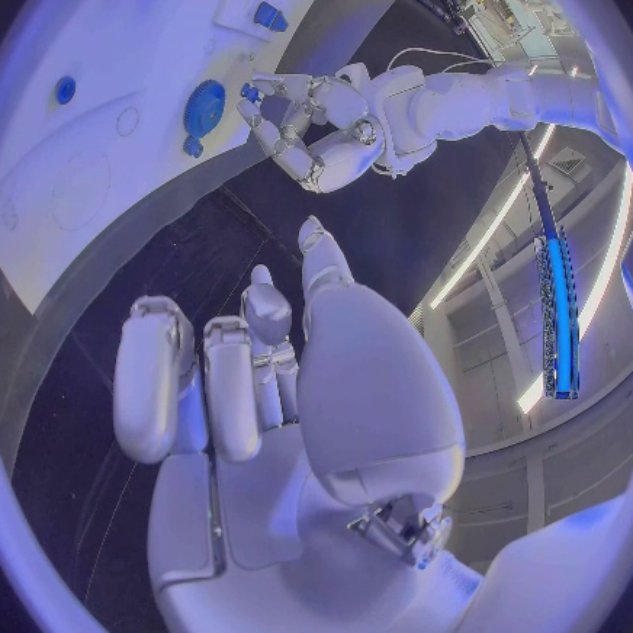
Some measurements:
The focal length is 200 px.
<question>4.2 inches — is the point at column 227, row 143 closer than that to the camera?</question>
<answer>no</answer>
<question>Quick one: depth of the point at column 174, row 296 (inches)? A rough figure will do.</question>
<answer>~25 inches</answer>
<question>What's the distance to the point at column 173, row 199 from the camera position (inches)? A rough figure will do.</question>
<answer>~9 inches</answer>
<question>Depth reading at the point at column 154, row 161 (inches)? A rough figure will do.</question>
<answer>~6 inches</answer>
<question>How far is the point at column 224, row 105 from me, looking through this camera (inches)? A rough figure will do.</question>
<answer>~7 inches</answer>
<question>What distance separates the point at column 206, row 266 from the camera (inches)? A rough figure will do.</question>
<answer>~30 inches</answer>
